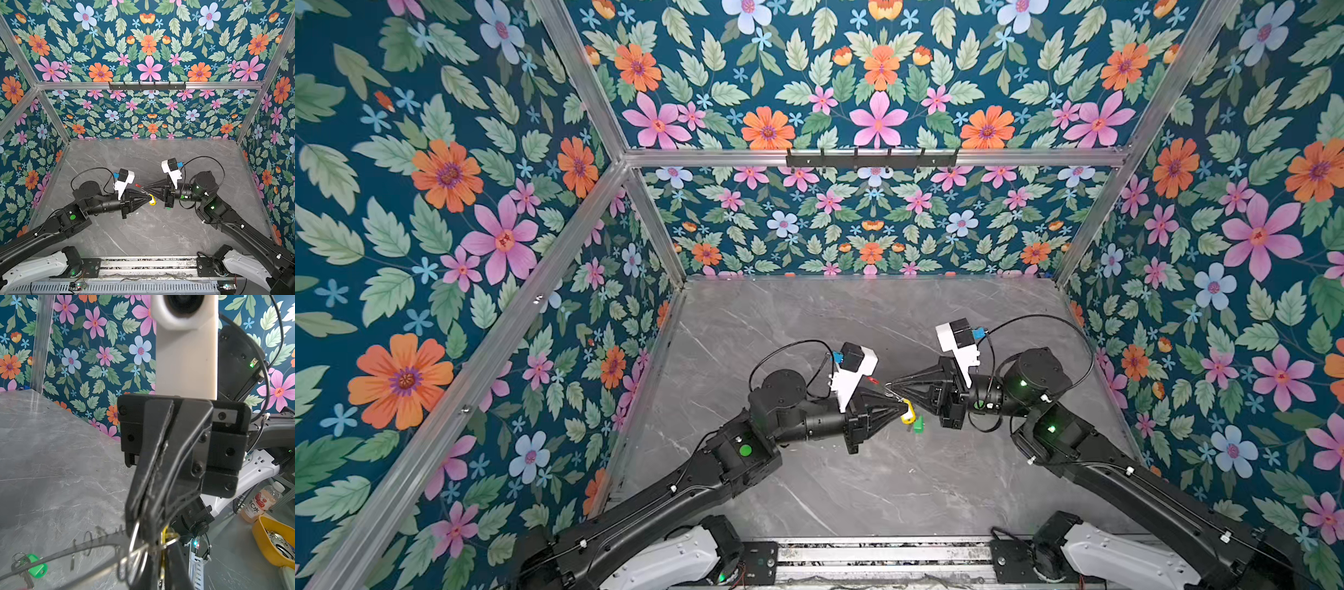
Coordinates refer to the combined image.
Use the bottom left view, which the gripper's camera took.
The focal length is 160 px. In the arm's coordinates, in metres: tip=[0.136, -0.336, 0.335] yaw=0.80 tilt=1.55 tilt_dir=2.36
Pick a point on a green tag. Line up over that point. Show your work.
Green tag: pixel (39, 571)
Going straight down, the gripper lands at: (161, 539)
Offset right in the image ≈ -0.092 m
Offset up in the image ≈ 0.105 m, after correcting for the viewing angle (in raw pixels, the point is below the landing spot)
Image right, in the arm's axes = (cos(yaw), sin(yaw)) = (cos(0.80), sin(0.80)) = (0.697, 0.717)
Image up, in the arm's axes = (-sin(yaw), cos(yaw)) = (-0.717, 0.697)
Move = offset right · image right + offset up · image up = -0.092 · (0.697, 0.717) + 0.105 · (-0.717, 0.697) = (-0.139, 0.007) m
Target = tip + move = (0.136, -0.336) + (-0.139, 0.007) = (-0.003, -0.329) m
Distance to move = √((-0.139)² + 0.007²) = 0.139 m
Lined up already (within 0.02 m)? 0.139 ≥ 0.02, so no
